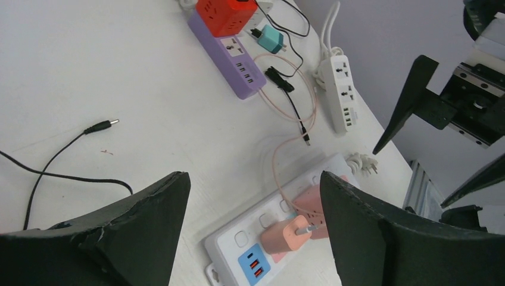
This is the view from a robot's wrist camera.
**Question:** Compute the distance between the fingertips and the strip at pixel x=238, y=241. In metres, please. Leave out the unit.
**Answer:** 0.170

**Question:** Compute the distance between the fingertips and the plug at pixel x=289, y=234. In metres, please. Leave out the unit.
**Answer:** 0.161

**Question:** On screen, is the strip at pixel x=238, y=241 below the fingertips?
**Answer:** yes

